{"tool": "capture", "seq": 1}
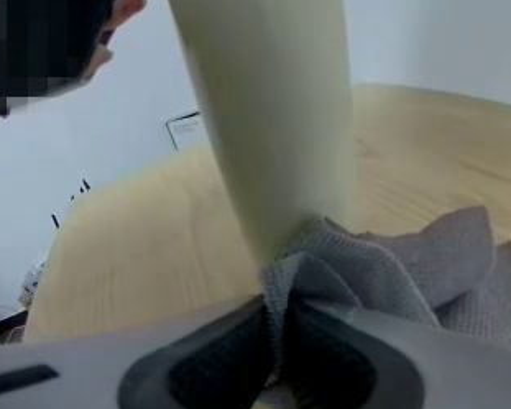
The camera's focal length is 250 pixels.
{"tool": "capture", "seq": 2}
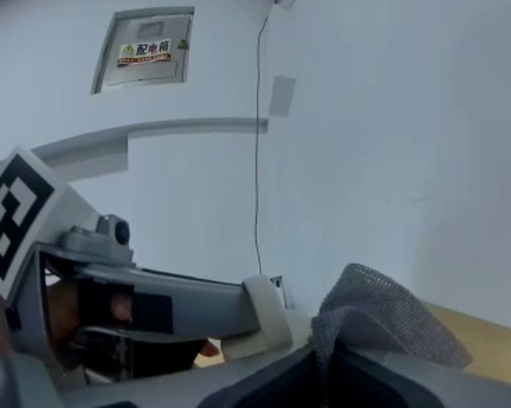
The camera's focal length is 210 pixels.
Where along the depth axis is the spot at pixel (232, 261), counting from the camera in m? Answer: ~1.023 m
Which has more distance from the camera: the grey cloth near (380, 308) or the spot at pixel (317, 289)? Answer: the spot at pixel (317, 289)
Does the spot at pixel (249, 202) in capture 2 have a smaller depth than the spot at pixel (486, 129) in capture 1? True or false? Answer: false
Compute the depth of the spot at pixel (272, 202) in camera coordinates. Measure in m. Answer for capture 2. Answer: ~1.088 m
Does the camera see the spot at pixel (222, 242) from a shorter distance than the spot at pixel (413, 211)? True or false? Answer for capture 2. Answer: false
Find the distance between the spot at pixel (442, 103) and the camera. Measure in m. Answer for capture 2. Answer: ~0.286 m
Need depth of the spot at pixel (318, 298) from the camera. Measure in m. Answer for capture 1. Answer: ~0.102 m
